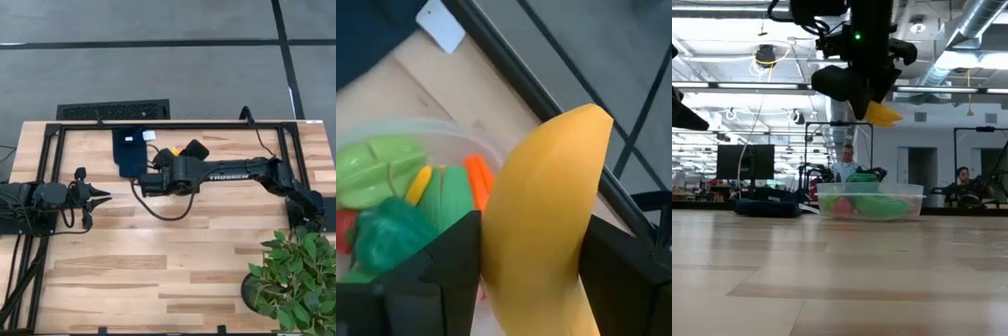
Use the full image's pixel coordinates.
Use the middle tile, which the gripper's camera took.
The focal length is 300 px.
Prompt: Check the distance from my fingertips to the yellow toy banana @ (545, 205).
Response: Approximately 2.9 centimetres

